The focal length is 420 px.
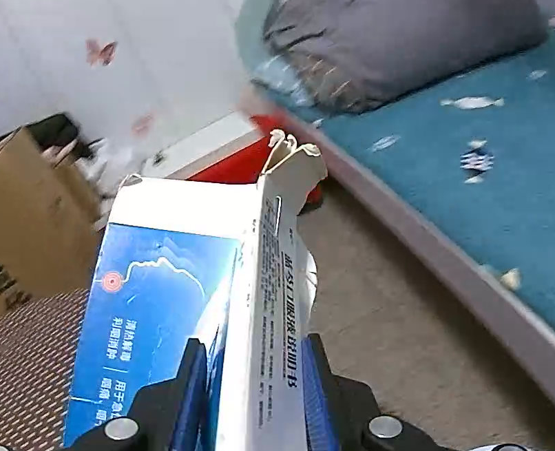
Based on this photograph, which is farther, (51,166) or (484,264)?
(51,166)

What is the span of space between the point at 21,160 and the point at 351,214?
113.0 cm

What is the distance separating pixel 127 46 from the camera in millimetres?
1480

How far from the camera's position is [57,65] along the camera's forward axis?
1.42 metres

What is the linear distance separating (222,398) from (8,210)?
1082mm

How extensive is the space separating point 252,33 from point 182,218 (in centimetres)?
162.0

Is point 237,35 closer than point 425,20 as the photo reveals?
No

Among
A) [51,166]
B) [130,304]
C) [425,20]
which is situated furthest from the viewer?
[51,166]

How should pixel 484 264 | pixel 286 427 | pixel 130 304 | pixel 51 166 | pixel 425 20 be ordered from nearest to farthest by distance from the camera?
pixel 286 427
pixel 130 304
pixel 484 264
pixel 425 20
pixel 51 166

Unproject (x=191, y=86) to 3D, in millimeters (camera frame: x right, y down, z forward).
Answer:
(-342, -567, 1637)

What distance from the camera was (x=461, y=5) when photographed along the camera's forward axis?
1.08m

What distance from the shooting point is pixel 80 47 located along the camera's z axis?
4.659 ft

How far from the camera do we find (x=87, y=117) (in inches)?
61.14

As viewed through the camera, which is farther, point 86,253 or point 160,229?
point 86,253

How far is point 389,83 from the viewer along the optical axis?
3.677 feet

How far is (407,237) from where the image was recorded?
0.91m

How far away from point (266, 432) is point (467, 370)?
0.98m

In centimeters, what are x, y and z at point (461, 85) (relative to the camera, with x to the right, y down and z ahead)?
(53.9, -41.2, 111.5)

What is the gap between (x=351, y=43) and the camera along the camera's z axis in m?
1.12

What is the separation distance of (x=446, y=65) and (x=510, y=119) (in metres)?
0.33

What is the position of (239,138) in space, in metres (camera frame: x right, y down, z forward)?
(-0.132, -0.312, 1.491)

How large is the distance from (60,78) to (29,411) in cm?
149.1

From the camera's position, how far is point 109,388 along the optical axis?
5.03 inches
